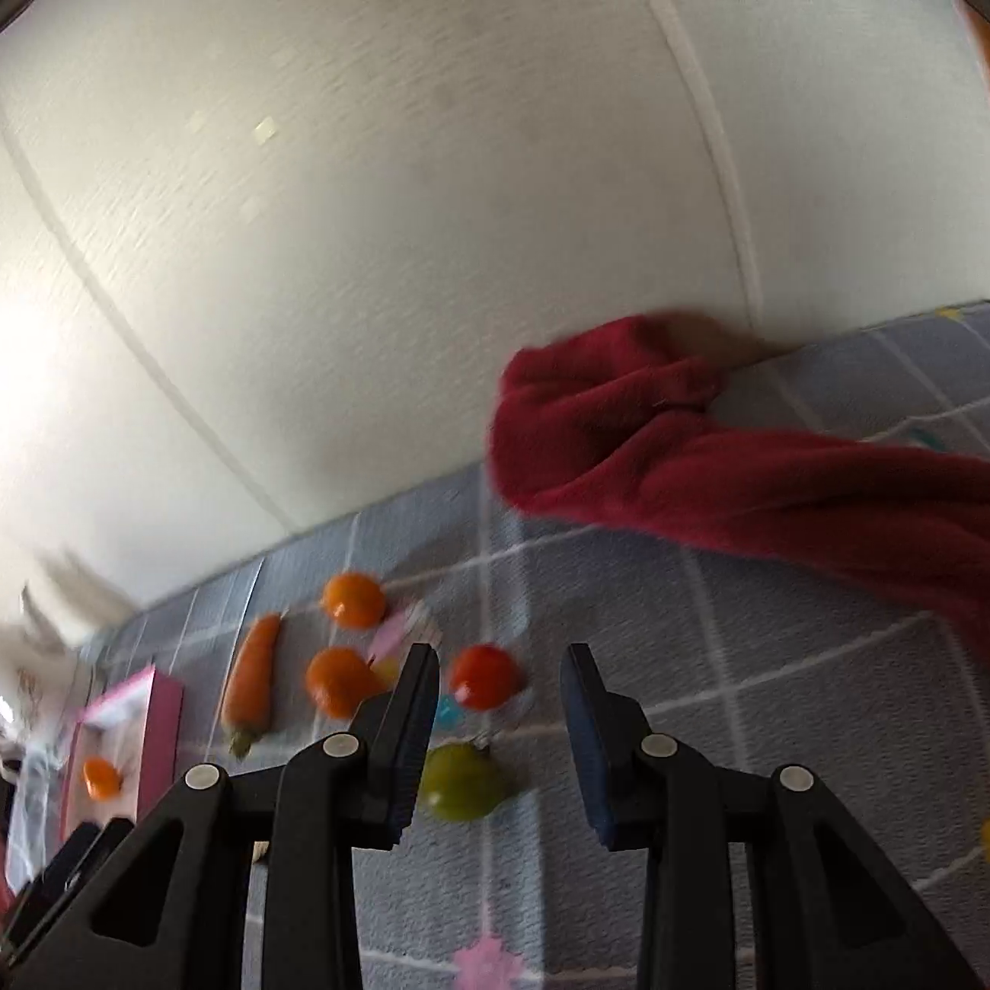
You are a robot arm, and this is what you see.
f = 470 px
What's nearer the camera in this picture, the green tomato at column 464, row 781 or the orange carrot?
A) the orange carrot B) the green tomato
B) the green tomato

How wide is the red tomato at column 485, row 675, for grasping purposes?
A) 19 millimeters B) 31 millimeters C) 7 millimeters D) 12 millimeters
B) 31 millimeters

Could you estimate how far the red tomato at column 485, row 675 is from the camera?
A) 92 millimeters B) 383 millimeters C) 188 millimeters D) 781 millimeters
C) 188 millimeters

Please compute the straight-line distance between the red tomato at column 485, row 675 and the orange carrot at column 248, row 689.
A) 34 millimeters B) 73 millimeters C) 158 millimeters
C) 158 millimeters

